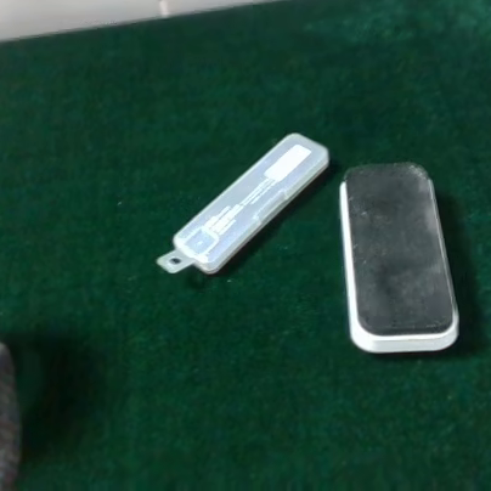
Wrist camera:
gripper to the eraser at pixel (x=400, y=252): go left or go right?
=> right
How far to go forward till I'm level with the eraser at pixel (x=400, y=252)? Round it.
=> about 0.30 metres
